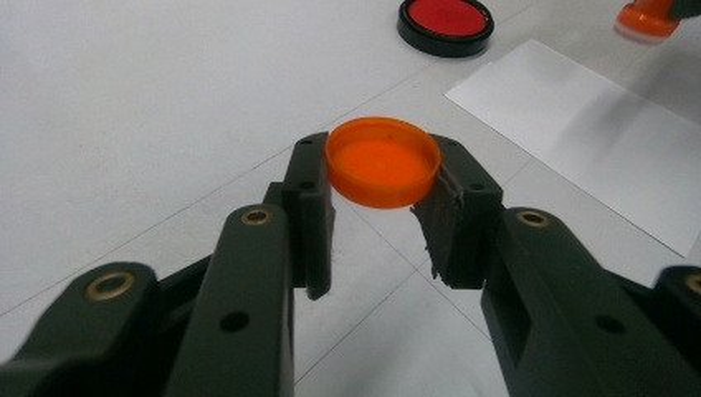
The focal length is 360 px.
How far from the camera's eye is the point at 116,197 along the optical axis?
0.549 feet

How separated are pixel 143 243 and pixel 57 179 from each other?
60 millimetres

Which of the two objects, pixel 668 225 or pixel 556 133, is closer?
pixel 668 225

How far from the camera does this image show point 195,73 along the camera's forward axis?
22.2 cm

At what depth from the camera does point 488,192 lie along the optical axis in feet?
0.273

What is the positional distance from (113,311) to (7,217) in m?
0.154

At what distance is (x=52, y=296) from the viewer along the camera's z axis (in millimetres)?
140

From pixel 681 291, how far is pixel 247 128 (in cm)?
18.7

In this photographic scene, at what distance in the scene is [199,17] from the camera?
0.841ft

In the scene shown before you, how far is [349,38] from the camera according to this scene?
255 mm

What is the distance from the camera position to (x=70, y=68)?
0.215 m

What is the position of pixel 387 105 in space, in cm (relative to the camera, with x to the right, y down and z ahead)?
(2.2, -5.7, 21.8)

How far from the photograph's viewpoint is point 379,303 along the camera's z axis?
0.149 m

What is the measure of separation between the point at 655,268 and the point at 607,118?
0.105 meters

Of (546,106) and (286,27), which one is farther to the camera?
(286,27)

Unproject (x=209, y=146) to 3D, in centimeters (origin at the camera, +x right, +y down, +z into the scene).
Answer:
(-7.5, -2.8, 18.9)

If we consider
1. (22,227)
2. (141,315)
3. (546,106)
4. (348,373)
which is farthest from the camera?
(546,106)

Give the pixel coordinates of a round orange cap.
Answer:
(382,159)
